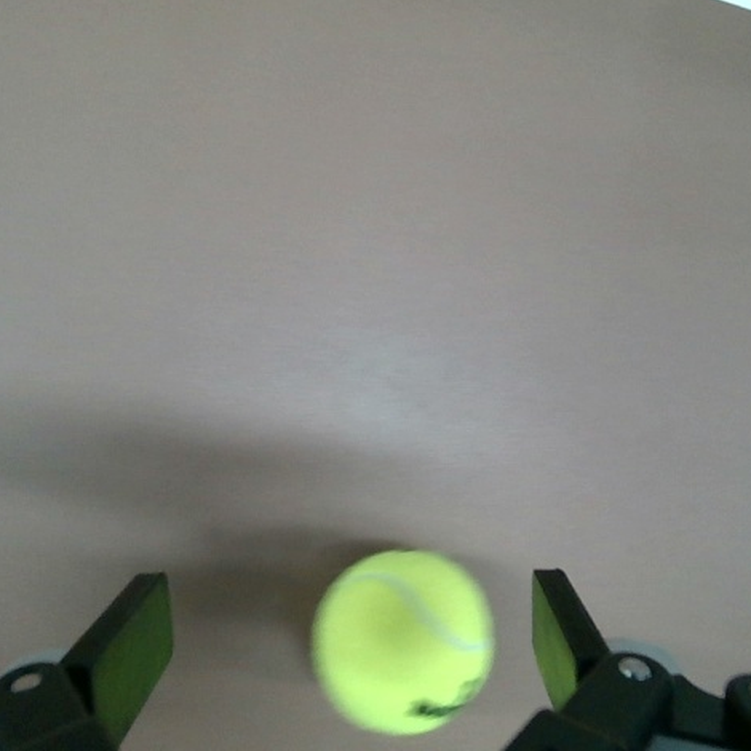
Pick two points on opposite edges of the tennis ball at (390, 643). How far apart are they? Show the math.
Physical span ≈ 6.9 cm
Opposite edges: (313, 643), (492, 643)
Span in the image = 492 - 313 = 179 px
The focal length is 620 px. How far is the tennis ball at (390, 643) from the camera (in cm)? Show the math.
Depth = focal length × physical span / span in the image = 620 × 6.9 / 179 = 23.9 cm
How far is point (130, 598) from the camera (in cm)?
14.0
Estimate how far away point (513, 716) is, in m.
0.275
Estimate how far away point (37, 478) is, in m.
0.261
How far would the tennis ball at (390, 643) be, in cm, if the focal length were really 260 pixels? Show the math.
Depth = focal length × physical span / span in the image = 260 × 6.9 / 179 = 10.0 cm
